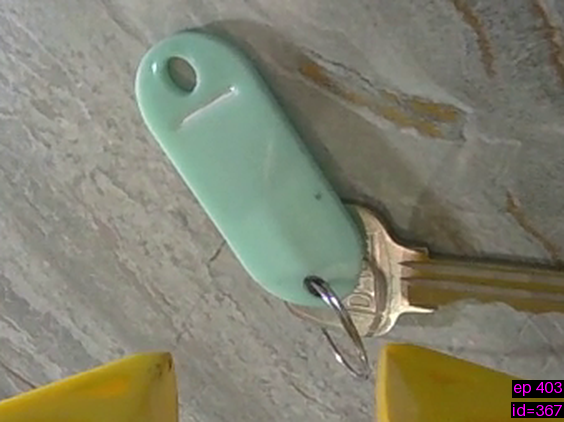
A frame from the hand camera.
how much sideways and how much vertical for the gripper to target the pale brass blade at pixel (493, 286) 0.032m to the right; 0.011m up
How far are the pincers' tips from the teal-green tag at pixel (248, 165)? approximately 0.032m
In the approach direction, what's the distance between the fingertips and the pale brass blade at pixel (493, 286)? approximately 0.007m
